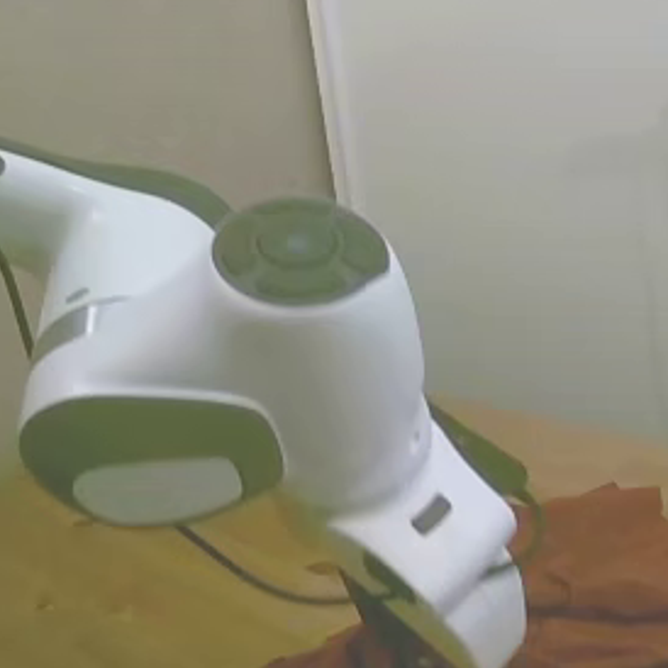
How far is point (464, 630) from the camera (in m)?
0.46
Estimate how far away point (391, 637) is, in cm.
58.8
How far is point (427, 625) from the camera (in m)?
0.50
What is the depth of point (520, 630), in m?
0.49
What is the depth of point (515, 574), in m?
0.47
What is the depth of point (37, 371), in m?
0.42
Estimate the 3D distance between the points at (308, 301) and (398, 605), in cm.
22.6
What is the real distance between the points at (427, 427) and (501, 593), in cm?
8.9
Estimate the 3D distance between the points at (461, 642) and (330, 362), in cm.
17.0
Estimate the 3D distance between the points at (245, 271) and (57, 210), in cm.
13.5
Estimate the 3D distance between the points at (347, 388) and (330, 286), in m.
0.05
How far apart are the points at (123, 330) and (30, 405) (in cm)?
5.2
